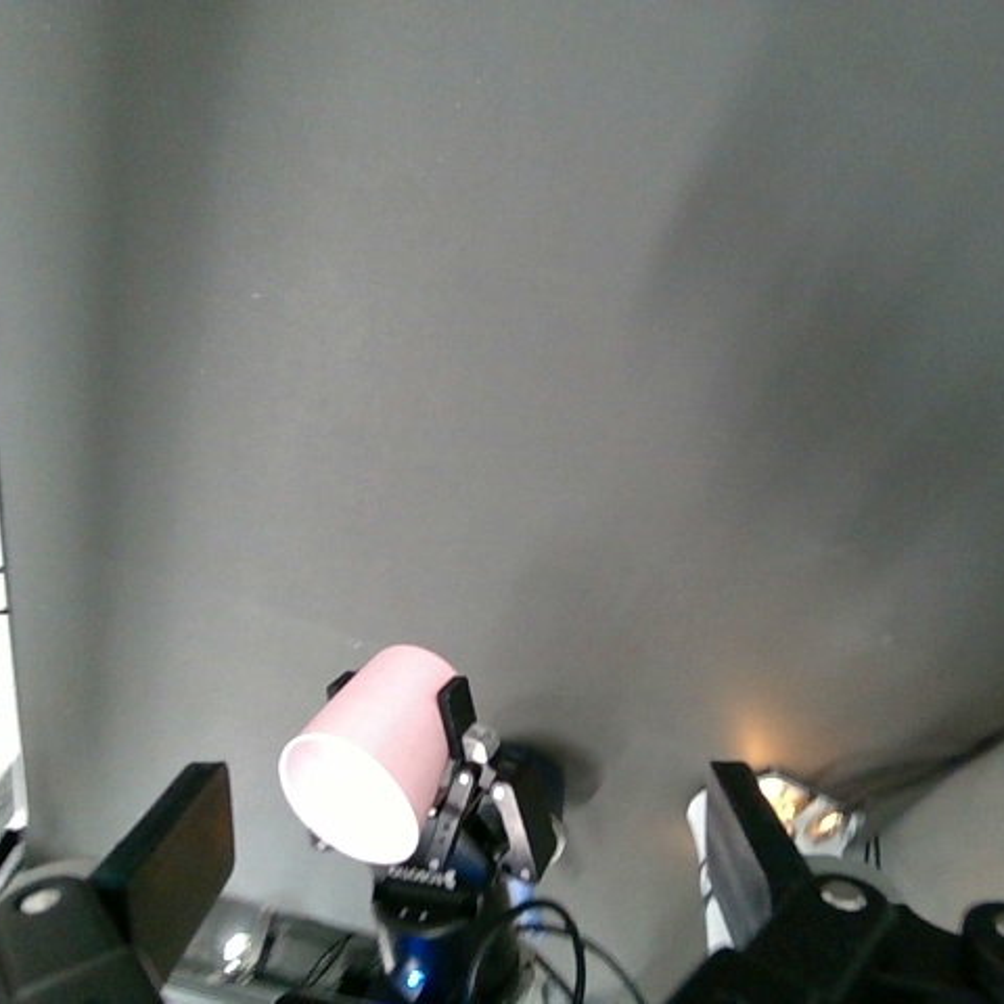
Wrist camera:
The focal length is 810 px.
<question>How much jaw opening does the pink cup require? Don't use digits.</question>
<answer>sixty-nine millimetres</answer>
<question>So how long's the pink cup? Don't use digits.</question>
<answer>one hundred eight millimetres</answer>
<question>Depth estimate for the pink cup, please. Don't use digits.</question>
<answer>four hundred eight millimetres</answer>
